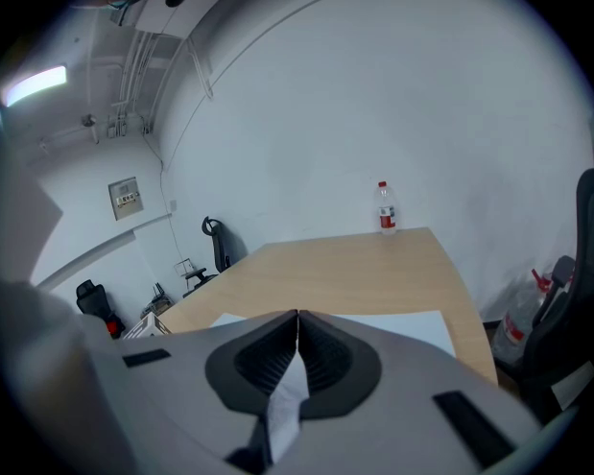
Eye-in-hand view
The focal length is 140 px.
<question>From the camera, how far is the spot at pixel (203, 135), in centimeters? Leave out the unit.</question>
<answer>98.5</answer>
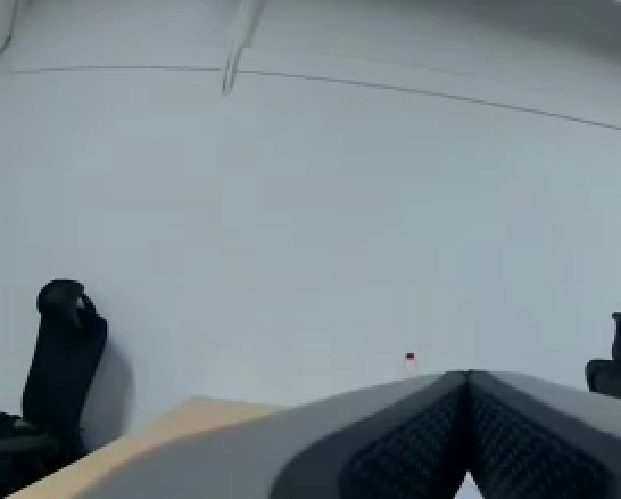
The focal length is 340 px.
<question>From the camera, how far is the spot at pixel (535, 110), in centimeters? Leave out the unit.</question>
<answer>137.9</answer>
